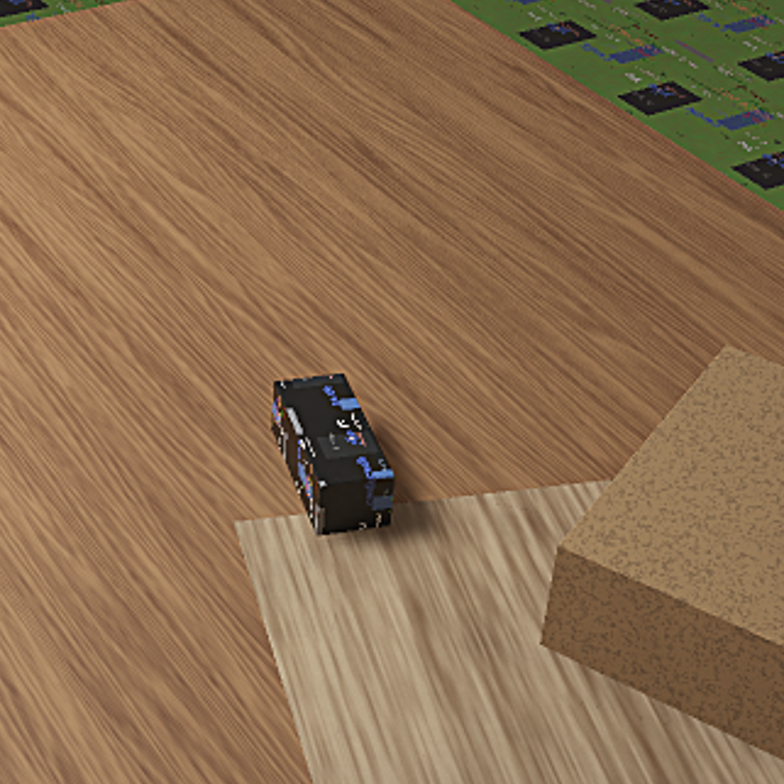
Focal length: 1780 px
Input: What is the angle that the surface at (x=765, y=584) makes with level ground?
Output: approx. 0°
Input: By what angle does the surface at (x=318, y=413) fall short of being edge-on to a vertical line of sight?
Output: approx. 90°
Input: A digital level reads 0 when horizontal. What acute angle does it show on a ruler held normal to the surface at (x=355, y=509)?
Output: approx. 0°
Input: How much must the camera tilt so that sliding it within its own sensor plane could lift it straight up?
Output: approx. 36°
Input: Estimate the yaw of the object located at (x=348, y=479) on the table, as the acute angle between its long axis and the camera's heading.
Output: approx. 21°
